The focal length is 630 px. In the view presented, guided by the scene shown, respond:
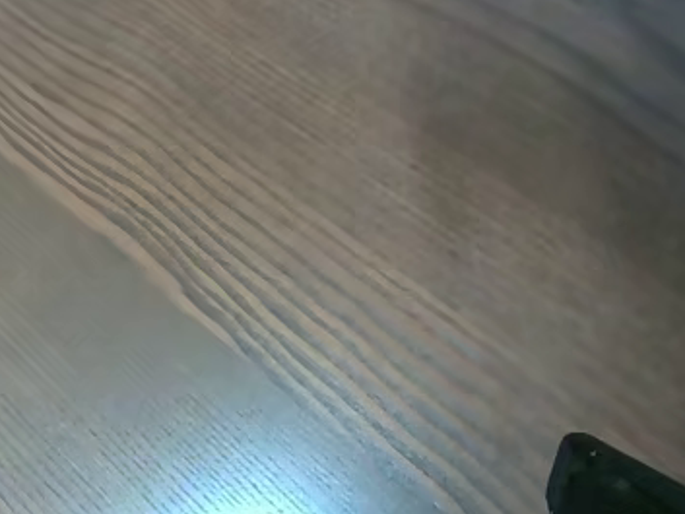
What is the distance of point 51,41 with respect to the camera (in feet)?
1.163

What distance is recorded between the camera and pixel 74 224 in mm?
337

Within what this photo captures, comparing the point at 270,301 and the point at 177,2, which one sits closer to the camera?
the point at 270,301

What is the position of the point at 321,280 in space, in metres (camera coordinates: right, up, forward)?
(-0.012, -0.012, 0.320)

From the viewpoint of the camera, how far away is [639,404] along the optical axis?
30.0 centimetres

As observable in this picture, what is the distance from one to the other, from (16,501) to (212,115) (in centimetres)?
23.6

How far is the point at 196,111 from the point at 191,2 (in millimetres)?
66

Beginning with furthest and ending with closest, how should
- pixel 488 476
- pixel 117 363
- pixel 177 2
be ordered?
pixel 177 2 > pixel 117 363 > pixel 488 476

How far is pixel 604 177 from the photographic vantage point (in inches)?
12.37

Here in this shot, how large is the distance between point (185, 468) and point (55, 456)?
0.074 m

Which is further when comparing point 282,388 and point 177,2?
point 177,2

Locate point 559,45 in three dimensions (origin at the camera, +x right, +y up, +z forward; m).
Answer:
(0.103, 0.103, 0.325)

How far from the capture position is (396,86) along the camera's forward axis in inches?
12.99

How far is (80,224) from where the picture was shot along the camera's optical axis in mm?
336

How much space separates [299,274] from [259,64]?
0.117m

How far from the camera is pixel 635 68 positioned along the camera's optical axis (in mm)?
320

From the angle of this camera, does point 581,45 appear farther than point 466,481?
Yes

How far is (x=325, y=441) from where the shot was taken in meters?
0.309

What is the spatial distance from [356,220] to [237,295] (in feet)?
0.235

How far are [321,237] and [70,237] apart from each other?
142 millimetres

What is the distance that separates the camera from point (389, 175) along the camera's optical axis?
32.4 centimetres

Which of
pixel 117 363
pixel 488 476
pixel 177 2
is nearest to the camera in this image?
pixel 488 476

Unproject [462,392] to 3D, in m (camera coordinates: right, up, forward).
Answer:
(0.054, -0.063, 0.306)
